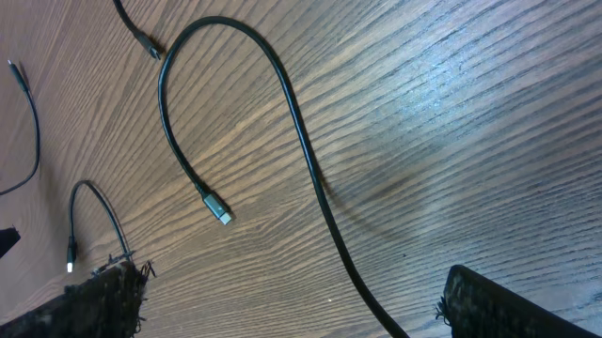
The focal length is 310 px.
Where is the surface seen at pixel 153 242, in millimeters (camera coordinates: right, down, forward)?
(-150, 78, 315)

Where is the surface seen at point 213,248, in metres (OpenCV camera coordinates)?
(-0.074, 0.071, 0.266)

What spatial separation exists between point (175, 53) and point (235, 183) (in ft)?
0.380

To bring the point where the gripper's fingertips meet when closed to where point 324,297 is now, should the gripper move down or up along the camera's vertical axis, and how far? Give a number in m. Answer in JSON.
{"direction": "down", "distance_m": 0.056}

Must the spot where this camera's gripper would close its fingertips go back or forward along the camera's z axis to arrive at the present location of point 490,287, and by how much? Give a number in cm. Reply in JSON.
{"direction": "back", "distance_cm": 2.0}

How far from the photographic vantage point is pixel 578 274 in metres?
0.137

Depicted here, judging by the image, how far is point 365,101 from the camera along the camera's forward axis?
0.172 meters

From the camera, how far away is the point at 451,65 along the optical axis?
14.7 centimetres

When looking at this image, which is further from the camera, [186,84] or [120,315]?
[186,84]

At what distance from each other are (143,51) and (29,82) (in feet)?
0.828

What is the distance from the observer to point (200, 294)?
289 millimetres

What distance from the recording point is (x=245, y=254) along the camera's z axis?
248 millimetres

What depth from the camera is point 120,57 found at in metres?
0.283

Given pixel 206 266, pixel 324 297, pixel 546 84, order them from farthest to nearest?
pixel 206 266, pixel 324 297, pixel 546 84

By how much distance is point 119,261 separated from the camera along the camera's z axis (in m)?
0.360

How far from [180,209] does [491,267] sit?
0.242 metres

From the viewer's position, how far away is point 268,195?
0.729ft

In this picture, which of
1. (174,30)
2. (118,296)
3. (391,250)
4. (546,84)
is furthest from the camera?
(174,30)

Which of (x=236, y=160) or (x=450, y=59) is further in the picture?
(x=236, y=160)

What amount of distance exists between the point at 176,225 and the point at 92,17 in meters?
0.219

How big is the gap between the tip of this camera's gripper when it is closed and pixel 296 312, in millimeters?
155

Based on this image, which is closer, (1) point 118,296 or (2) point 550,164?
(1) point 118,296

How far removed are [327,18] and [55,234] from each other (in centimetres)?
50.1

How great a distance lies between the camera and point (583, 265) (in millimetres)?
136

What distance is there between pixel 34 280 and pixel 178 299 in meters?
0.427

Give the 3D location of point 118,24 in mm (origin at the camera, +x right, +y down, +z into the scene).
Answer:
(-164, -130, 275)

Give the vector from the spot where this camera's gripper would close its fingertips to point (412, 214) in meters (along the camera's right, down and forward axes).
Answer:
(0.064, -0.008, 0.076)
